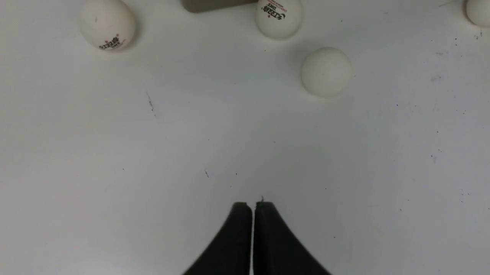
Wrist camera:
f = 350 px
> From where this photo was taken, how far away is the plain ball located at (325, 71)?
The depth of the plain ball located at (325, 71) is 274 mm.
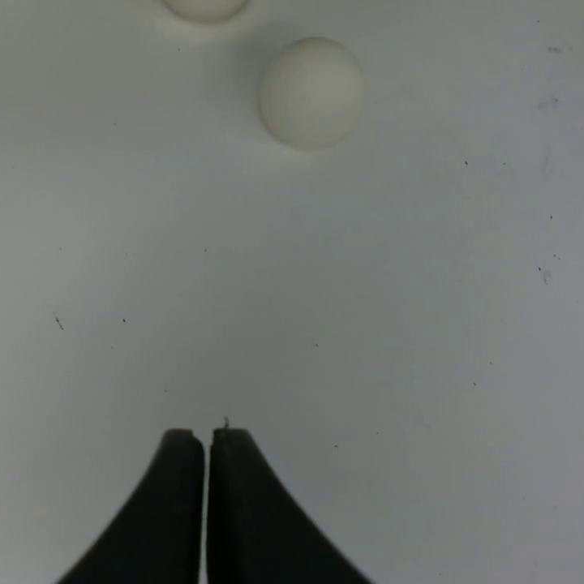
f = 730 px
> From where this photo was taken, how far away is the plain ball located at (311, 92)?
The depth of the plain ball located at (311, 92) is 267 mm.
